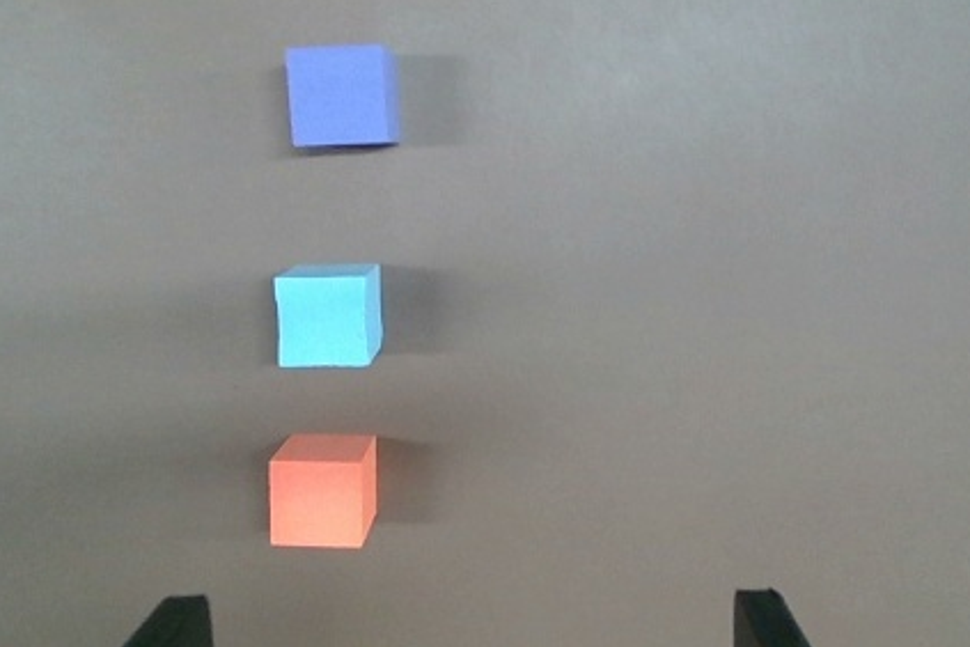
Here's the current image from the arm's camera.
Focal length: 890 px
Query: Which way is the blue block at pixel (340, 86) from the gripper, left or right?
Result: left
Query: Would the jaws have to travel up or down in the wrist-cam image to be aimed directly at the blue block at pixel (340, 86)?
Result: up
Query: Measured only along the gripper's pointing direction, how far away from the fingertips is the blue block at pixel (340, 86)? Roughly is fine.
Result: approximately 404 millimetres
